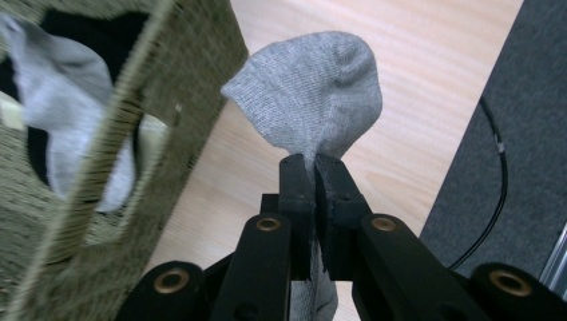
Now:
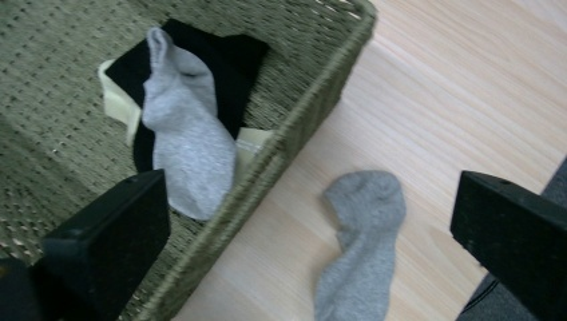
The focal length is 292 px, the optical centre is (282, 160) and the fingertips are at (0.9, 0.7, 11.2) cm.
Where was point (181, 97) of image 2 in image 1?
[56, 86]
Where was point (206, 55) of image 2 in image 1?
[95, 42]
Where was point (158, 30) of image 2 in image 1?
[10, 17]
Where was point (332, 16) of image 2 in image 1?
out of view
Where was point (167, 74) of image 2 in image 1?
[33, 63]
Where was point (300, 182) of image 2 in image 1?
[222, 154]
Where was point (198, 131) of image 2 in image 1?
[89, 120]
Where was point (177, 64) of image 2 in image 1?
[52, 54]
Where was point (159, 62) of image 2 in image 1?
[20, 52]
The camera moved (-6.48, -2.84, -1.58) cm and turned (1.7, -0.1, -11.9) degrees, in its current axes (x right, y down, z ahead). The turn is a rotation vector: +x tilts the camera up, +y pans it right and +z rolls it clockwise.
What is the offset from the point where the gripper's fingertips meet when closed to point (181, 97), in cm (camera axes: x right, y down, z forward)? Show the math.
Match in image 1: (56, 86)
Lens distortion: small
Corrected for the turn = (56, 86) rotated by (-1.7, 0.1, 11.9) degrees = (78, 51)
Parallax in x = 78 - 181 = -103 px
Pixels from centre = 78 - 282 = -204 px
Depth = (focal length × move right - pixels from centre × move ahead) / parallax = (292 × (-6.48) - (-204) × (-1.58)) / (-103) = (-1892.16 - 322.32) / (-103) = -2214.48 / (-103) = 21.5 cm
Right of the camera = (x - centre x) × depth / focal length = (181 - 282) × 21.5 / 292 = -7.4 cm
Down from the camera = (y - centre y) × depth / focal length = (97 - 160) × 21.5 / 292 = -4.6 cm
From the fingertips = (right, down, depth) - fingertips = (-7.4, -4.6, 21.5) - (0.9, 0.7, 11.2) = (-8.3, -5.3, 10.3) cm
Would closing now pinch that exact spot? no
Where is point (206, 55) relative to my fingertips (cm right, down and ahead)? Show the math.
Match in image 1: (95, 42)
Lens distortion: small
Corrected for the turn = (95, 42) rotated by (-1.7, 0.1, 11.9) degrees = (125, 17)
Parallax in x = 125 - 206 = -81 px
Pixels from centre = 125 - 282 = -157 px
Depth = (focal length × move right - pixels from centre × move ahead) / parallax = (292 × (-6.48) - (-157) × (-1.58)) / (-81) = (-1892.16 - 248.06) / (-81) = -2140.22 / (-81) = 26.4 cm
Right of the camera = (x - centre x) × depth / focal length = (206 - 282) × 26.4 / 292 = -6.9 cm
Down from the camera = (y - centre y) × depth / focal length = (55 - 160) × 26.4 / 292 = -9.5 cm
From the fingertips = (right, down, depth) - fingertips = (-6.9, -9.5, 26.4) - (0.9, 0.7, 11.2) = (-7.8, -10.2, 15.2) cm
Would closing now pinch that exact spot? no
